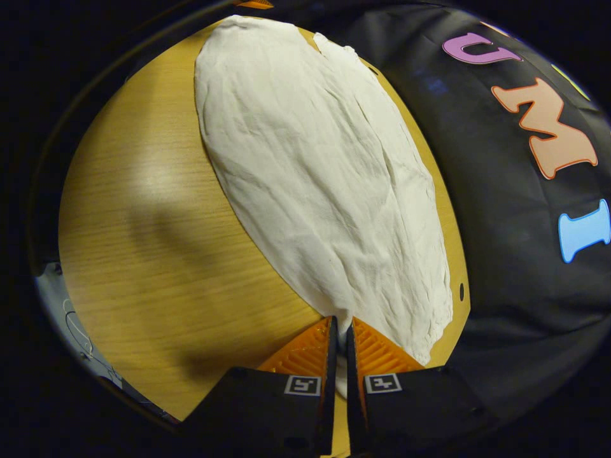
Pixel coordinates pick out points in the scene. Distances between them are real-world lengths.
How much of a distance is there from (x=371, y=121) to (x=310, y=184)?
0.590 feet

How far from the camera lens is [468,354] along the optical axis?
394 mm

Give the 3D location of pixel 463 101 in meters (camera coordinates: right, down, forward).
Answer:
(0.507, -0.512, 0.402)

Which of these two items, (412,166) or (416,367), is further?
(412,166)

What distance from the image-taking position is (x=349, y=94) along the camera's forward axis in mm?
208

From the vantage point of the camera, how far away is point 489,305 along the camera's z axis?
1.412 ft

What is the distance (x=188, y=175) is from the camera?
3.83 inches

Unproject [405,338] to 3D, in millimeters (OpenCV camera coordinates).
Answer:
(98, 129, 164)

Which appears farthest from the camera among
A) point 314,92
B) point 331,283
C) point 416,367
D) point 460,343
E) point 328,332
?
point 460,343

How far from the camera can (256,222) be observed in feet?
0.38

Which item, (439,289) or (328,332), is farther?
(439,289)

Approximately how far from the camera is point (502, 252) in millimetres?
401

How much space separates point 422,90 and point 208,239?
872mm

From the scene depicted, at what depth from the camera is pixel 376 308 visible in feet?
0.48

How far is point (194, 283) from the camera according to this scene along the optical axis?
0.291 ft

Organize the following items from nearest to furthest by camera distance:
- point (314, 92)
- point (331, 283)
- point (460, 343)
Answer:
point (331, 283) → point (314, 92) → point (460, 343)

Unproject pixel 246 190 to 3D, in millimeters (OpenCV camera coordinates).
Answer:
(-35, -25, 114)

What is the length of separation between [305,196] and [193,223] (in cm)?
7.4

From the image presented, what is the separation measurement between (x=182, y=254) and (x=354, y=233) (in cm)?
11.8

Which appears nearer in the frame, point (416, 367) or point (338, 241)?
point (416, 367)

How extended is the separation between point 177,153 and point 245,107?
61 millimetres

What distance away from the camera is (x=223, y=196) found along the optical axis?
11.0cm

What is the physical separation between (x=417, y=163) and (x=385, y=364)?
0.36m
